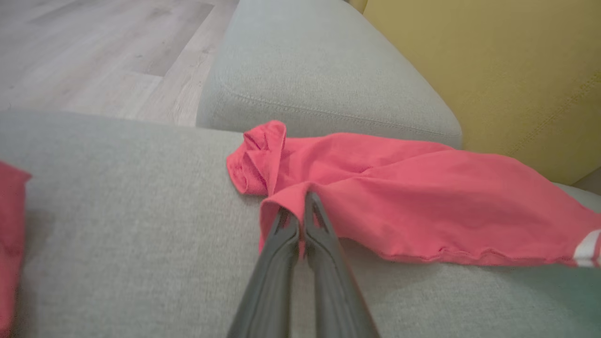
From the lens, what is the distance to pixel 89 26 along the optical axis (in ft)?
3.533

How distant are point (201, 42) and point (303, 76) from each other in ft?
3.765

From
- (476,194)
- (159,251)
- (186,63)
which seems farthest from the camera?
(186,63)

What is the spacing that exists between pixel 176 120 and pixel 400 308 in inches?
33.83

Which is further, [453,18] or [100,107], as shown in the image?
[100,107]

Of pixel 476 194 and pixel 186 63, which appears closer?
pixel 476 194

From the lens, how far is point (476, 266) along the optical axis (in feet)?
0.632

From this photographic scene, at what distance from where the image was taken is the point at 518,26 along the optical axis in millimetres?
448

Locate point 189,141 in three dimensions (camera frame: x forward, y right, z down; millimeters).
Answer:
(224, -109, -38)

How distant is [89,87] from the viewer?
2.595ft

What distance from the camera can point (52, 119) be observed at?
204 mm

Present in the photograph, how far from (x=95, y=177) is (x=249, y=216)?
0.121 m

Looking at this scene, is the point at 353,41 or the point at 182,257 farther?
the point at 353,41

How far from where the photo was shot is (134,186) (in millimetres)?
172

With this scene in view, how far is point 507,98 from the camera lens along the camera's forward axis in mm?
459

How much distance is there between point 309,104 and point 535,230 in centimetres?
33.0

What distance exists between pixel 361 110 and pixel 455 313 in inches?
13.59

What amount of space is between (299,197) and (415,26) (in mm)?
944

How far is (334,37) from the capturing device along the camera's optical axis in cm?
60.4

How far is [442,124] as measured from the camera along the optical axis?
18.78 inches

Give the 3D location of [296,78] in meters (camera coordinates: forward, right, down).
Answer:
(0.412, -0.008, -0.183)

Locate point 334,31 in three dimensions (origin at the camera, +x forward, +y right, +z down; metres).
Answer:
(0.646, 0.097, -0.423)

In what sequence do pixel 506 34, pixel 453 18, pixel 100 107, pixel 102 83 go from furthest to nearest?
pixel 102 83
pixel 100 107
pixel 453 18
pixel 506 34
